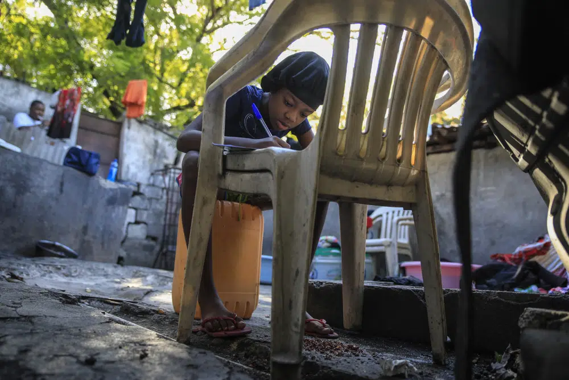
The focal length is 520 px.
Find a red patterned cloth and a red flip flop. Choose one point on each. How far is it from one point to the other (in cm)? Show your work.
Red patterned cloth: pixel (525, 252), depth ≈ 339.8 cm
Red flip flop: pixel (222, 332), depth ≈ 167.1 cm
Difference in the image plane ≈ 179.1 cm
Depth difference = 339.8 − 167.1 = 172.7 cm
Distance = √(difference in the image plane² + depth difference²) = √(179.1² + 172.7²) = 248.8 cm
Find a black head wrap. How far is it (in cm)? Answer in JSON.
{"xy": [300, 77], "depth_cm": 191.6}
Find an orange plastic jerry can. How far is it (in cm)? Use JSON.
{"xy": [229, 257], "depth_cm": 198.1}
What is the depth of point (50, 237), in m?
4.425
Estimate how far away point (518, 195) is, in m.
4.072
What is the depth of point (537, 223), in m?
3.904
